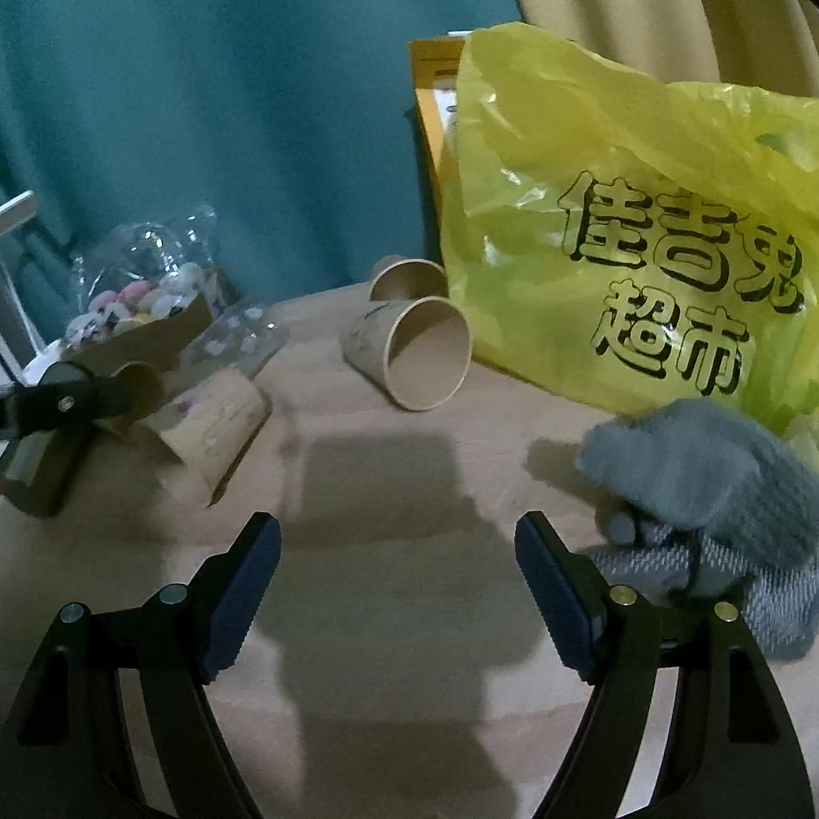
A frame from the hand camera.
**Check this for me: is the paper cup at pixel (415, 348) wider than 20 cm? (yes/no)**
No

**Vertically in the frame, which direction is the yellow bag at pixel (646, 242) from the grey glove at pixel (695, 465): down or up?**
Up

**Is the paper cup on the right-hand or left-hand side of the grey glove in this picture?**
Left

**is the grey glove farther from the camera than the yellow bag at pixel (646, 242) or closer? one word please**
Closer

